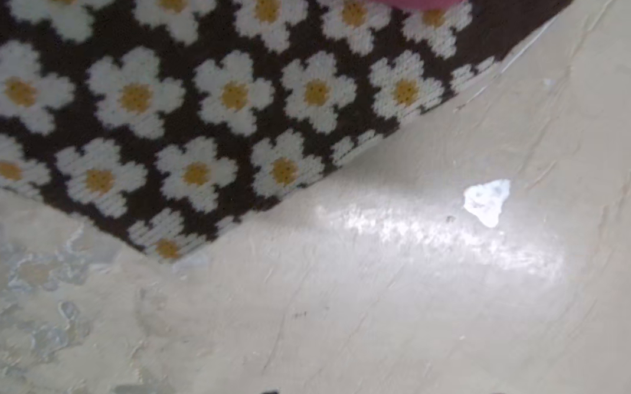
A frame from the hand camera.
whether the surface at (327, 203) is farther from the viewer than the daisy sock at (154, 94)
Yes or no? yes
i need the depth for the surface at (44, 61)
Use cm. about 10.6 cm
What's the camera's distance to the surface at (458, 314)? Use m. about 0.146 m
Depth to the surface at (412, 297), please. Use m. about 0.145 m
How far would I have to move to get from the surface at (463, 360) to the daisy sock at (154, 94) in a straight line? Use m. about 0.139 m
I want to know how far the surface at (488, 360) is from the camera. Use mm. about 154 mm
